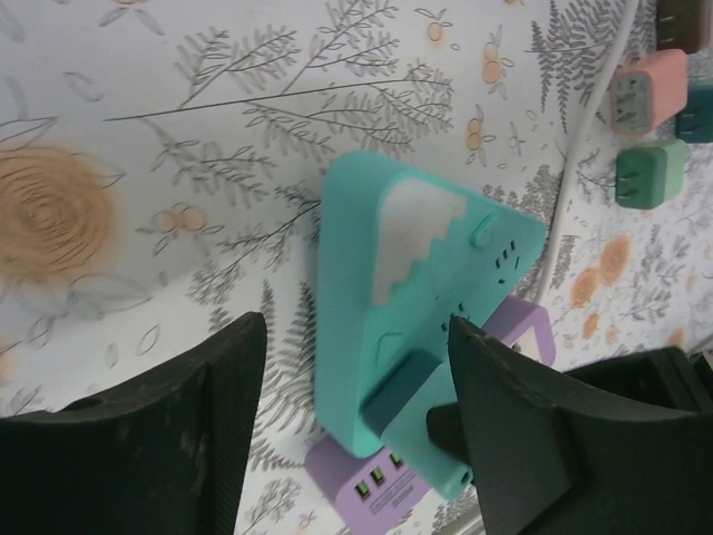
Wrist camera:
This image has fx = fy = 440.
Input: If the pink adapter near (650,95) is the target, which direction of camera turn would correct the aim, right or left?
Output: right
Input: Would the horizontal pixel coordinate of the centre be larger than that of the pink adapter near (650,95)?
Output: no
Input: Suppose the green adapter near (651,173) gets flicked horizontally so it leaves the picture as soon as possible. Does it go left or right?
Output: right
